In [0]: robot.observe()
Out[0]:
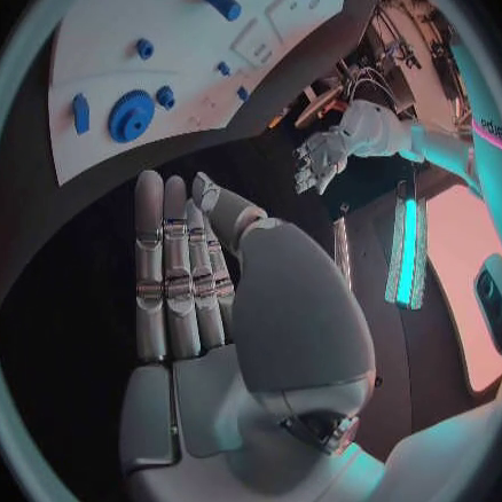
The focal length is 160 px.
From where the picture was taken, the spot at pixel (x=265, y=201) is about 121.6 centimetres away.
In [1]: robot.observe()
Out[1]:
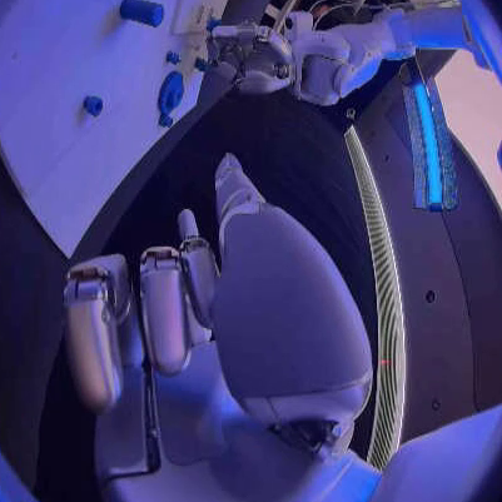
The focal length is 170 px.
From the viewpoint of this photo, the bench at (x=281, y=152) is 121.3 centimetres away.
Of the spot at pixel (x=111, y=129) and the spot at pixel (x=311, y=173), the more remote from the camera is the spot at pixel (x=311, y=173).
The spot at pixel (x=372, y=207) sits 149.8 centimetres from the camera.
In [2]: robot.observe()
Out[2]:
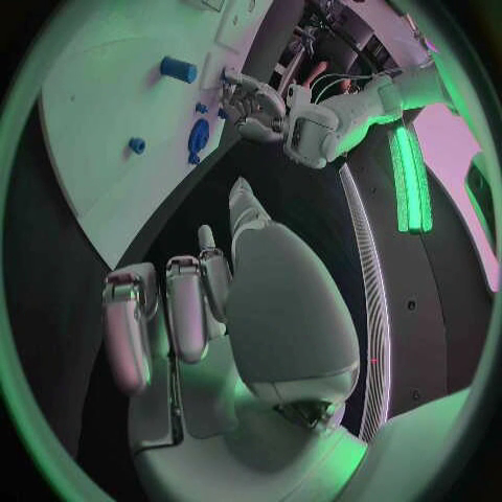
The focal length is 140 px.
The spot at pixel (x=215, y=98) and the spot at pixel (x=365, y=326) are 155.0 centimetres apart.
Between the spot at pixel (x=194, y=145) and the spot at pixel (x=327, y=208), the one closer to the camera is the spot at pixel (x=194, y=145).
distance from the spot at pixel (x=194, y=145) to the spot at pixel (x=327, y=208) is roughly 154.9 centimetres
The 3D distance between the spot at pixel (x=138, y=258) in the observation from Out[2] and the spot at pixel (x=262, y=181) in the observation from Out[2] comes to 104.1 centimetres.
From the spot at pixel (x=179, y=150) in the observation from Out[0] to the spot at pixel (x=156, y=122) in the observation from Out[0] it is 14.6 centimetres.
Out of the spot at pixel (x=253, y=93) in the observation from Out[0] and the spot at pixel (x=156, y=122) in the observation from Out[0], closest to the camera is the spot at pixel (x=156, y=122) in the observation from Out[0].
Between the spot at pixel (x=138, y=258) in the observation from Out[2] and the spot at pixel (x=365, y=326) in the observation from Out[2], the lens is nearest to the spot at pixel (x=138, y=258) in the observation from Out[2].
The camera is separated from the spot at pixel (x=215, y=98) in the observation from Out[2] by 22.1 centimetres.
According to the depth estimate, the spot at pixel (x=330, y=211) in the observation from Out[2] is 140.1 centimetres from the camera.
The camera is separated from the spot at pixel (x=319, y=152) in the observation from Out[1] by 156.9 centimetres.
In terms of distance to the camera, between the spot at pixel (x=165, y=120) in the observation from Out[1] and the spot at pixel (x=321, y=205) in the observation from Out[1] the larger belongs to the spot at pixel (x=321, y=205) in the observation from Out[1].
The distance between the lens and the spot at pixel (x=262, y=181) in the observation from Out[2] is 110.1 centimetres.
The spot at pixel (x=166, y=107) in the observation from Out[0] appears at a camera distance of 14.7 centimetres.
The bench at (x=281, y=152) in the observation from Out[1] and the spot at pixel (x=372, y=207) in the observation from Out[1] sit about 111.4 centimetres from each other.
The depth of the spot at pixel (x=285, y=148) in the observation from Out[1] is 127.4 centimetres.
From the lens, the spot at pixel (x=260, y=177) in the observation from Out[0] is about 128.2 centimetres away.
